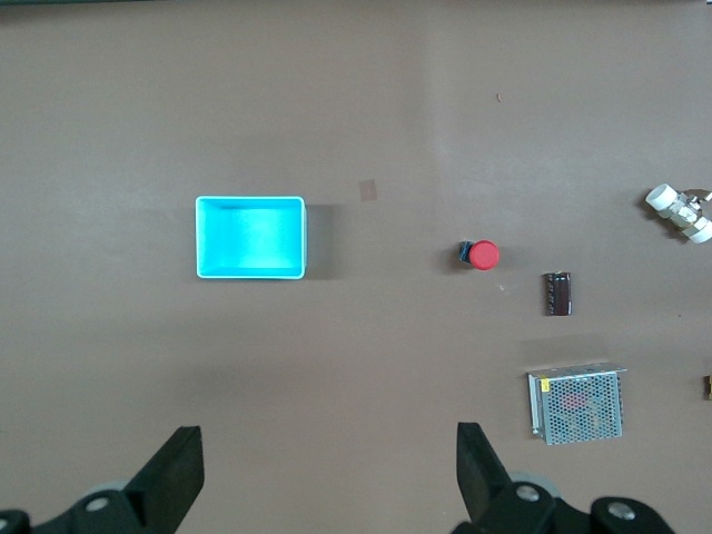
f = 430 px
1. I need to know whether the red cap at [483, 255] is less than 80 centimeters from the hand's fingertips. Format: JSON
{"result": true}
